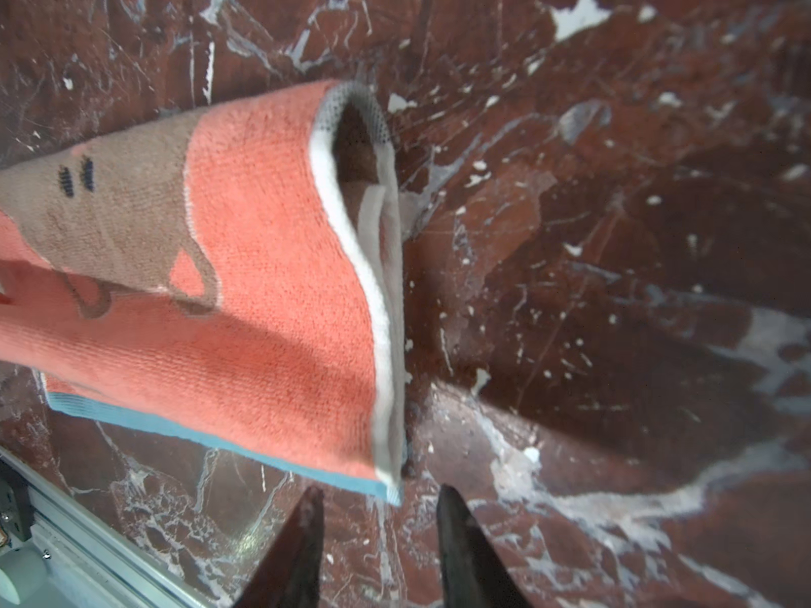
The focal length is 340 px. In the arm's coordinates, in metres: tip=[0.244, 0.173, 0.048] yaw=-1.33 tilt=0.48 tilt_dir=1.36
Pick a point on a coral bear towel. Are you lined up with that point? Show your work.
Coral bear towel: at (187, 252)
Spot straight below the gripper: (420, 417)
Gap right in the image ≈ -0.082 m
Gap up in the image ≈ 0.058 m
Image right, in the arm's axes = (cos(yaw), sin(yaw)) = (cos(-1.33), sin(-1.33)) = (0.238, -0.971)
Image up, in the arm's axes = (-sin(yaw), cos(yaw)) = (0.971, 0.238)
Move = gap right × image right + gap up × image up = -0.082 × (0.238, -0.971) + 0.058 × (0.971, 0.238) = (0.037, 0.093) m
New position = tip + move = (0.244, 0.173) + (0.037, 0.093) = (0.281, 0.266) m
Length of the move = √(0.037² + 0.093²) = 0.100 m
Lined up (within 0.02 m)? 0.100 ≥ 0.02, so no
